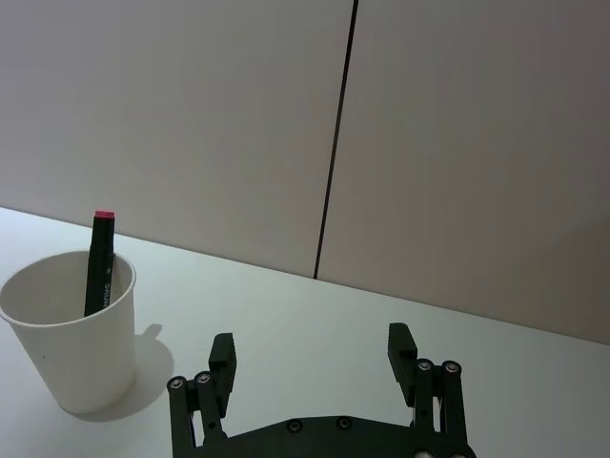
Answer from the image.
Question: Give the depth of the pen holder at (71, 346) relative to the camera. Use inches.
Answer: 10.1 in.

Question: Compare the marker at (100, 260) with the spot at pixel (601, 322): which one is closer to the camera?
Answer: The marker at (100, 260).

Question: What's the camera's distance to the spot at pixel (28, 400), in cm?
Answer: 32.1 cm.

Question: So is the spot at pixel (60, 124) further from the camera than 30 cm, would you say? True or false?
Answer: True.

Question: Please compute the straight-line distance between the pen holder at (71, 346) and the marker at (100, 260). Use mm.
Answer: 72 mm.

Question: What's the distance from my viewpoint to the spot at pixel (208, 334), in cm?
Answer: 40.0 cm.

